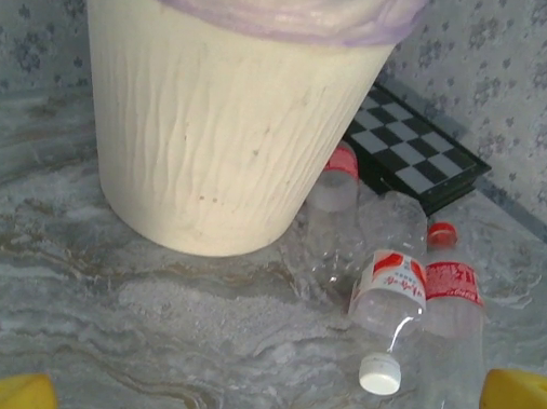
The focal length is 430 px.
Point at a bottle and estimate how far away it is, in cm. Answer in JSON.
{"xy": [387, 301], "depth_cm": 36.4}
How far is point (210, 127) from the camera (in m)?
0.29
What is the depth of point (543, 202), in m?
0.65
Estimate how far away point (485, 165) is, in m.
0.61
